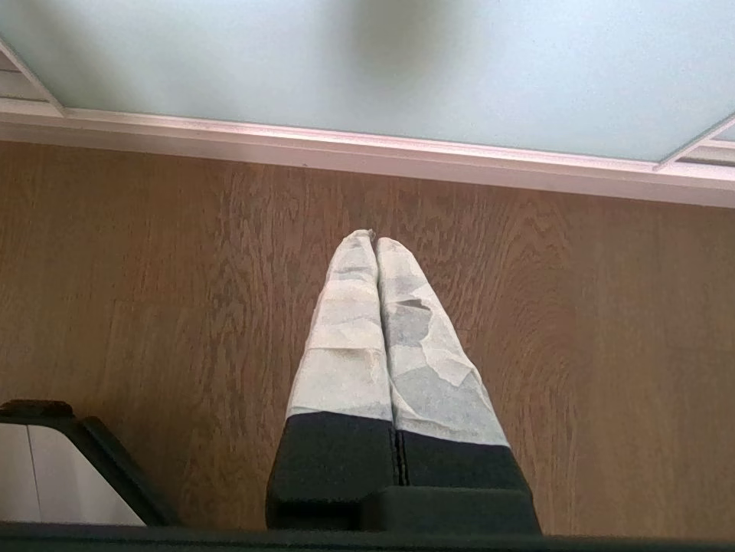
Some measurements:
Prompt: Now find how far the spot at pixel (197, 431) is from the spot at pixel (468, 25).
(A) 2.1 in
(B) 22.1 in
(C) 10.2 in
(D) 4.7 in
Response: B

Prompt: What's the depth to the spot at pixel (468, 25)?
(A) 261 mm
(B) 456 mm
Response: B

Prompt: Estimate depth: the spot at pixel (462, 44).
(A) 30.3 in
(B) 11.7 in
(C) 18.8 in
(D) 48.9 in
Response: C

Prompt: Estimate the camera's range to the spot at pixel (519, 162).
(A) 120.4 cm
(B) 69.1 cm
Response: B

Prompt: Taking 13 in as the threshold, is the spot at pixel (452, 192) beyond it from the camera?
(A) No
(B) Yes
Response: B

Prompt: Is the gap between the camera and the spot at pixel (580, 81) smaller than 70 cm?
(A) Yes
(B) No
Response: A

